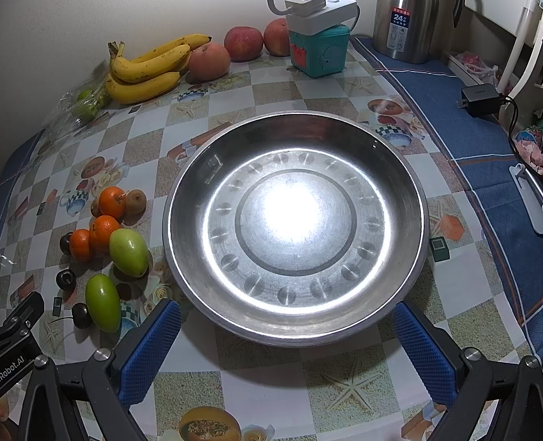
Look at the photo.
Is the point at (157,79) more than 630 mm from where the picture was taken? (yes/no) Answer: no
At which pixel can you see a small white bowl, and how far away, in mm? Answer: The camera can't see the small white bowl from here.
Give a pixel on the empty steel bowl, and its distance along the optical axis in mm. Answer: (188,193), 235 mm
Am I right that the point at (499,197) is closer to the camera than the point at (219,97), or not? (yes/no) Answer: yes
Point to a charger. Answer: (481,99)
